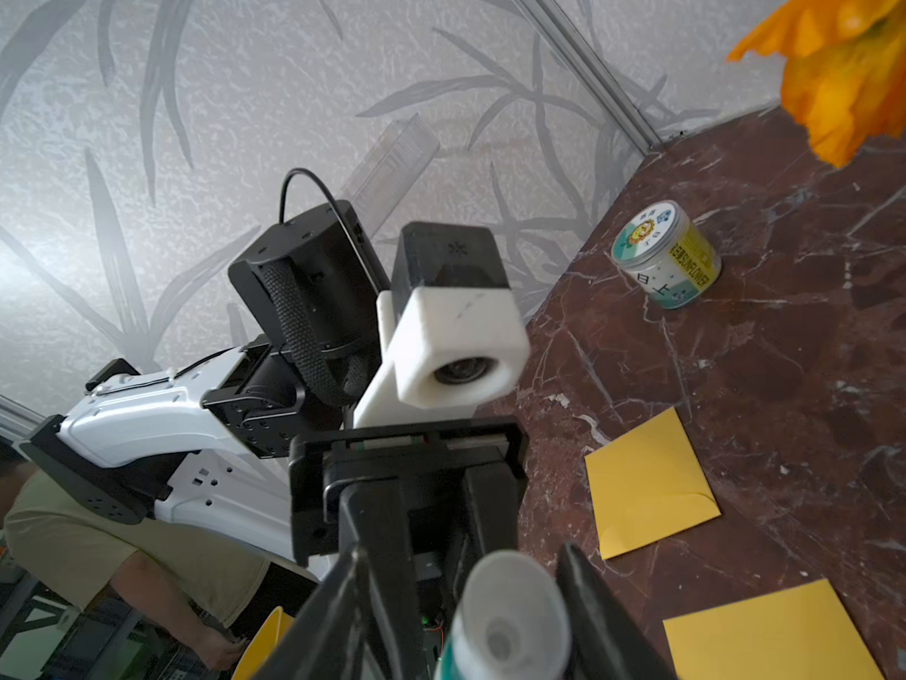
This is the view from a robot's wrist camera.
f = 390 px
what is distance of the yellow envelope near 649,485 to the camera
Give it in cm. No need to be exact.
approximately 36 cm

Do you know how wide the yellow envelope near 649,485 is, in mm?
approximately 106 mm

